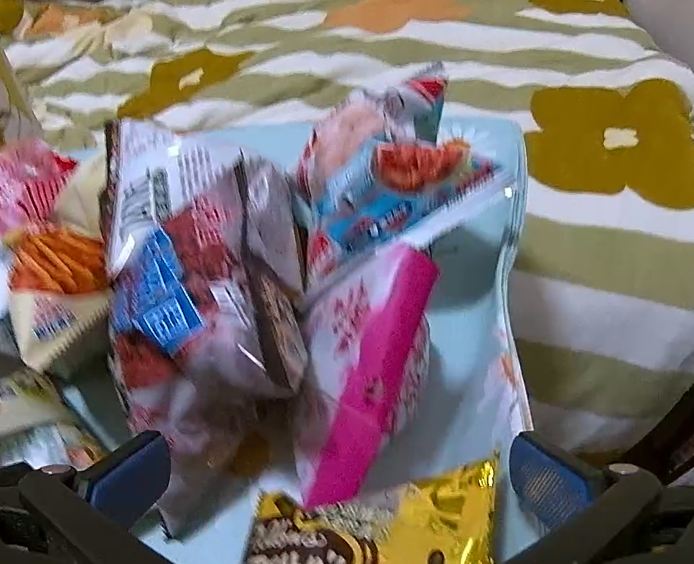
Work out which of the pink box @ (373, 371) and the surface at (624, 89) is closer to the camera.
pink box @ (373, 371)
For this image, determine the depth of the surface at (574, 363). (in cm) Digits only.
51.2
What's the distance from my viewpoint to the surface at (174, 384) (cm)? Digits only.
18.0
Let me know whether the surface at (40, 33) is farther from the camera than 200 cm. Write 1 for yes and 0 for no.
0
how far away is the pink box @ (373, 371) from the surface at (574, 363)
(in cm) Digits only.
40.9
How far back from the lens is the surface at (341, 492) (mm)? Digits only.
167
